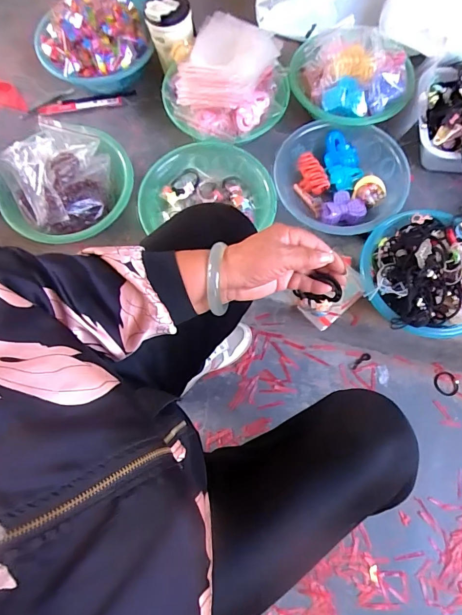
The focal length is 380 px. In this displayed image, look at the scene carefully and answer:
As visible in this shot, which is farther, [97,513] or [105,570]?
[97,513]

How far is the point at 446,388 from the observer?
0.803m

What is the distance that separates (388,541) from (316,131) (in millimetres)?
814

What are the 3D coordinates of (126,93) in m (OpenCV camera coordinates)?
(-0.226, -0.463, 0.882)

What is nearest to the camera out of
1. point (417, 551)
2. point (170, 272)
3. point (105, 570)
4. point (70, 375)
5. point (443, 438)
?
point (105, 570)

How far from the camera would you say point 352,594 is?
678 mm

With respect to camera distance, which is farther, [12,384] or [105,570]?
[12,384]

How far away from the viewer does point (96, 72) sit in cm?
83.4

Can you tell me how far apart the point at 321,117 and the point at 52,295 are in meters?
0.621

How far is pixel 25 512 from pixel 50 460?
0.030 meters

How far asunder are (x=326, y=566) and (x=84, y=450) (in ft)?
2.239

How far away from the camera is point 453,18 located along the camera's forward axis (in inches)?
32.22

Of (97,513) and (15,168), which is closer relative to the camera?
(97,513)

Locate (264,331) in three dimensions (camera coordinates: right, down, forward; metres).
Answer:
(0.079, 0.058, 0.867)

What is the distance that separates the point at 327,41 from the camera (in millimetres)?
785

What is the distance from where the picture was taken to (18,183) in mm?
729

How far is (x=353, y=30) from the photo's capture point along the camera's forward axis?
772mm

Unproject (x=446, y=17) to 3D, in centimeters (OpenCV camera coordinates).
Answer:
(45.5, -60.6, 82.4)

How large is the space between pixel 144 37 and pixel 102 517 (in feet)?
3.096

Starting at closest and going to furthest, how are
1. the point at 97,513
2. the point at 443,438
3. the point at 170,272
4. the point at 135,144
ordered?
the point at 97,513 < the point at 170,272 < the point at 443,438 < the point at 135,144

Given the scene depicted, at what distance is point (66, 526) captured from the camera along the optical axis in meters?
0.196

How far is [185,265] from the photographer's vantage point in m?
0.405

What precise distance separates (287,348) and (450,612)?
0.598 m
